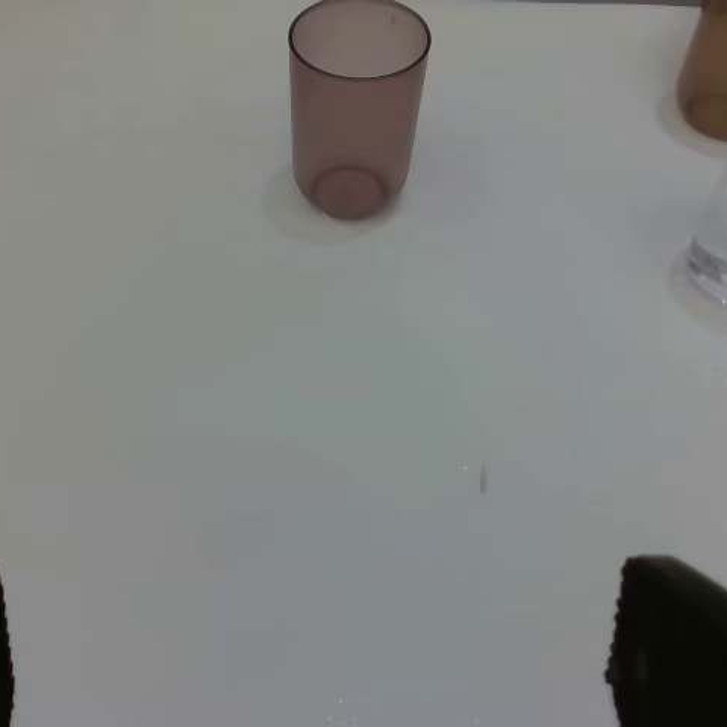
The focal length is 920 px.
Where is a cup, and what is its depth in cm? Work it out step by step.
Location: (359, 52)
Opposite edges: (293, 109), (418, 109)
Apparent size = 418 − 293 = 125 px
Real size ≈ 6.1 cm
Depth = focal length × real size / apparent size = 920 × 6.1 / 125 = 44.9 cm
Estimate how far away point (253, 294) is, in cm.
46.2
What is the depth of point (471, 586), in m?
0.359
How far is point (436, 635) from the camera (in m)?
0.347
